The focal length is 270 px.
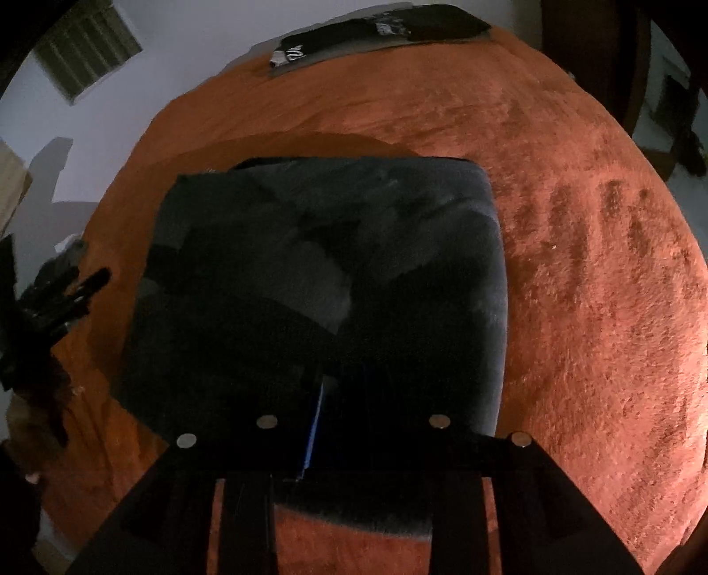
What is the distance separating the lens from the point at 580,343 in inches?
5.33

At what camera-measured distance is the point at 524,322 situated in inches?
6.14

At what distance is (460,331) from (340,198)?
0.399 feet

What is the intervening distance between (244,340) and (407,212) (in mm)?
130

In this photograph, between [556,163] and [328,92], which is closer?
[556,163]

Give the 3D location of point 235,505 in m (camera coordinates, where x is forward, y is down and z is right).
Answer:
(0.046, 0.049, -0.028)

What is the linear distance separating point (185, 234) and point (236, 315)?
0.11 metres

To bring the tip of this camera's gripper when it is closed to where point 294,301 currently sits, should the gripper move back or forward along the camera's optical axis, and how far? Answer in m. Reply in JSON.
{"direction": "forward", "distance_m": 0.030}

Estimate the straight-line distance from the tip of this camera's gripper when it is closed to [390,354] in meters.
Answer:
0.02

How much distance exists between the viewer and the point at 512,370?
14.7cm

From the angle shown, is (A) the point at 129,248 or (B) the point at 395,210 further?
(A) the point at 129,248

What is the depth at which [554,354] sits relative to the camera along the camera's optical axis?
0.14 m

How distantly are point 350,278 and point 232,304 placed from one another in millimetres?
80

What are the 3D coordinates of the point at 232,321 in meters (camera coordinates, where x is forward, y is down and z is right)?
(0.164, 0.015, -0.078)

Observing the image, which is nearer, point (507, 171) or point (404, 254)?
point (404, 254)

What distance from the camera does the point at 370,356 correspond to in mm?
138

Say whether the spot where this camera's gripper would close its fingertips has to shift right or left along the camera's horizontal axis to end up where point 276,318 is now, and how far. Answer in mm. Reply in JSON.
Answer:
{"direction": "left", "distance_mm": 47}

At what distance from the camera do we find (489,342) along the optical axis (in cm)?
12.2

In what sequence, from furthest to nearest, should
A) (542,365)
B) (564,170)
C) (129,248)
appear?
(129,248)
(564,170)
(542,365)

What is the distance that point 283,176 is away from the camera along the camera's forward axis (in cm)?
20.3

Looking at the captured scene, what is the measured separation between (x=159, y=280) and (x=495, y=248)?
26.4 centimetres

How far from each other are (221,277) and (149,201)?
1.316ft

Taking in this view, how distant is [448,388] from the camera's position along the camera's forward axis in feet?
0.39

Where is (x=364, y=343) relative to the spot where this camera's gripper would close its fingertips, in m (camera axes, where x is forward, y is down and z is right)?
(0.012, -0.013, 0.005)

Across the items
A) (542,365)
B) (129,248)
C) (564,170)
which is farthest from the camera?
(129,248)

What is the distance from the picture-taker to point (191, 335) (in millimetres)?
168

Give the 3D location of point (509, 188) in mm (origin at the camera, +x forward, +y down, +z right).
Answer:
(198, -97, 137)
